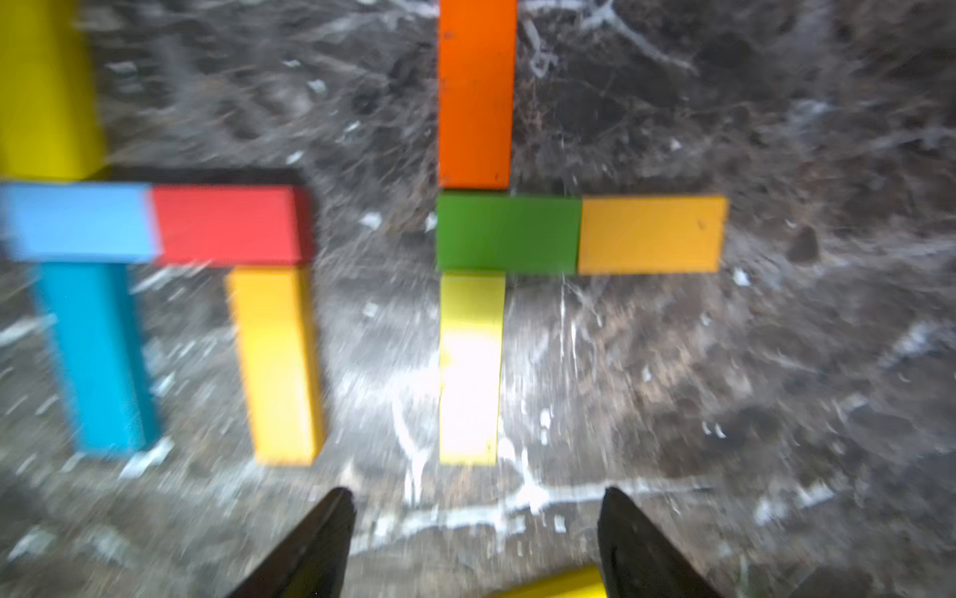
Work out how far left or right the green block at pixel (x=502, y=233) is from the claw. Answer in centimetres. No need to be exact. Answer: 1 cm right.
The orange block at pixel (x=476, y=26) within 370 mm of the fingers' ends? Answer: Yes.
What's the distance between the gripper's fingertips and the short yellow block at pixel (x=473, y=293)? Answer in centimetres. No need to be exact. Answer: Around 8 cm.
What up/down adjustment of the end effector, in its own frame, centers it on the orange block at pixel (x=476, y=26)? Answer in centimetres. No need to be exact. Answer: 12 cm up.
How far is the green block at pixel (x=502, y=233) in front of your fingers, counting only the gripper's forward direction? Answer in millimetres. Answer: Around 78 mm.
